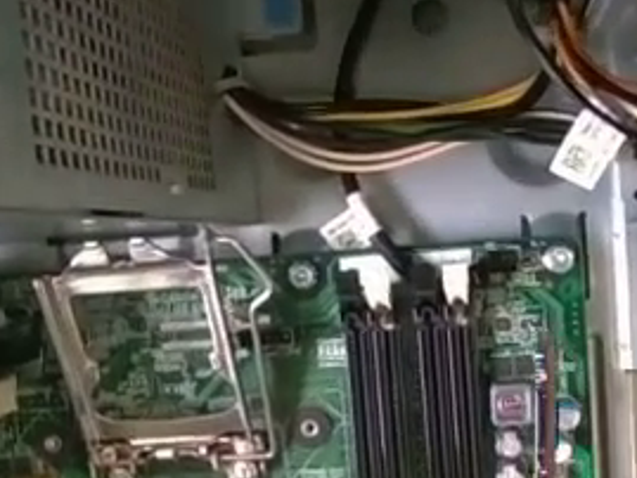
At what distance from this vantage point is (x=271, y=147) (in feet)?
0.917

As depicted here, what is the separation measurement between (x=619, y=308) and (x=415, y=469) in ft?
0.244

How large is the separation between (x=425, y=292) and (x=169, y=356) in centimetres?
7.8

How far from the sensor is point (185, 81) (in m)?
0.229

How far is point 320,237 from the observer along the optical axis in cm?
27.7

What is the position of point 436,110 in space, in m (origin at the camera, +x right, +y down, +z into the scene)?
(0.033, -0.036, 0.264)

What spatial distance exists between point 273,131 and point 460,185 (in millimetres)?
55

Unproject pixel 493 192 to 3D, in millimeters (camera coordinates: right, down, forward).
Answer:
(51, -13, 268)

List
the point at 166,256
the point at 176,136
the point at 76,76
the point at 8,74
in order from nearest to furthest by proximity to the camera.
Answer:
the point at 8,74, the point at 76,76, the point at 176,136, the point at 166,256

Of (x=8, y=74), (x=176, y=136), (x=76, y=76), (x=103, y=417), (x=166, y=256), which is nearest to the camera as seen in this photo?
(x=8, y=74)

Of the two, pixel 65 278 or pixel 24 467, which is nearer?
pixel 65 278

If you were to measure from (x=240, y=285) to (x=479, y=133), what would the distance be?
3.06 inches

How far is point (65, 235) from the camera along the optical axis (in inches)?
10.77

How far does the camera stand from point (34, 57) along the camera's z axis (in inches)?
6.00

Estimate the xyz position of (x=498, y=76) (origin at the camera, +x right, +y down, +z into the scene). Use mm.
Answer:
(51, -46, 268)

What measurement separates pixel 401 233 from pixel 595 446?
8.5cm

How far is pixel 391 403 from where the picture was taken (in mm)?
259

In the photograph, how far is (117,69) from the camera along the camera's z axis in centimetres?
18.7

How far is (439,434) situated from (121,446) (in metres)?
0.090

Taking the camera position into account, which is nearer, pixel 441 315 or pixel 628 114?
pixel 628 114

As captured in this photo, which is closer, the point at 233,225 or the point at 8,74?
the point at 8,74

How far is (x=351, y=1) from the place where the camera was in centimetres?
27.5

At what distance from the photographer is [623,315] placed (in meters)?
0.258
